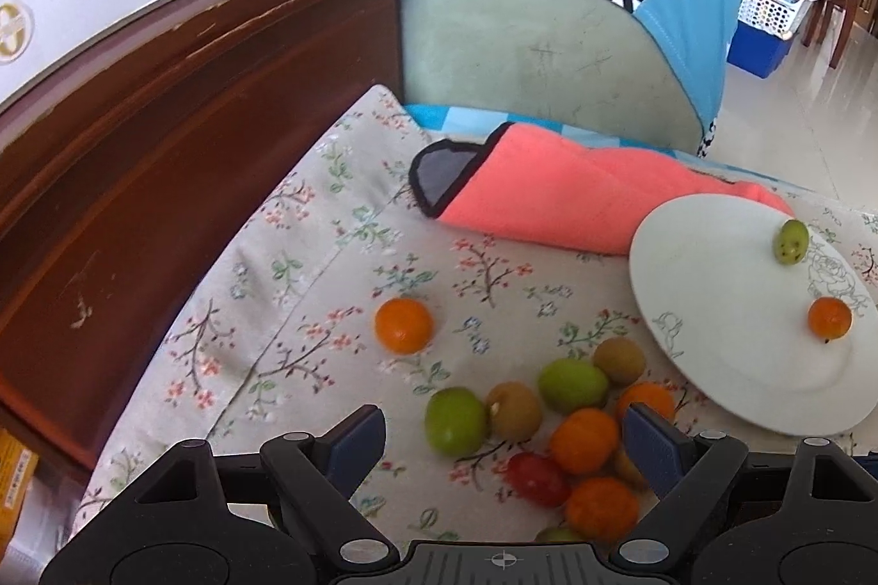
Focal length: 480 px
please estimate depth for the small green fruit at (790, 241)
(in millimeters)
That's 307 millimeters.

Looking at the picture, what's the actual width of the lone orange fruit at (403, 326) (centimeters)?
About 3.4 centimeters across.

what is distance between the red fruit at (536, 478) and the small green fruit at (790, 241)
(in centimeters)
About 25.4 centimeters, straight-line.

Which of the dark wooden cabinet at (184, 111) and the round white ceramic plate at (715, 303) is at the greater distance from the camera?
It would be the round white ceramic plate.

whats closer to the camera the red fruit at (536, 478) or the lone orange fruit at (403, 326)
The red fruit sits closer.

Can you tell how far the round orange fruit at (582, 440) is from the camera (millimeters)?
Around 206 millimeters.

